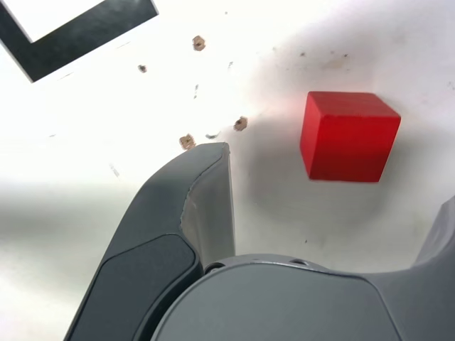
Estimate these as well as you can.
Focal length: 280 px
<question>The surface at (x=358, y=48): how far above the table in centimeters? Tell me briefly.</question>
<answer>It's 0.0 centimeters up.</answer>
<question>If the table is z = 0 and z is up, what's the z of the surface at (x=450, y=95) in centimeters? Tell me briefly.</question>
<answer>Its height is 0.0 centimeters.</answer>
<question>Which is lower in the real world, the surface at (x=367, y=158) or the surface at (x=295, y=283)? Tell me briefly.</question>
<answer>The surface at (x=367, y=158) is lower.</answer>
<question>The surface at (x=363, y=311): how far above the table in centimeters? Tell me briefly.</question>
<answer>It's 14.1 centimeters up.</answer>
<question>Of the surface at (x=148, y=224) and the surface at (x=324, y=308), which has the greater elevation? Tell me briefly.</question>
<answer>The surface at (x=324, y=308) is higher.</answer>
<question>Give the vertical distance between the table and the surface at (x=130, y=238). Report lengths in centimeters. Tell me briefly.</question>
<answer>Its height is 12.0 centimeters.</answer>
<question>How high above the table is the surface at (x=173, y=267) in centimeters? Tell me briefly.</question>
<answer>Its height is 12.9 centimeters.</answer>
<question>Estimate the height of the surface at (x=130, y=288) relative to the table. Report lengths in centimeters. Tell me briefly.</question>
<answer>It's 13.5 centimeters up.</answer>
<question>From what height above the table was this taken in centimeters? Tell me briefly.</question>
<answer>The camera is at 17.3 centimeters.</answer>
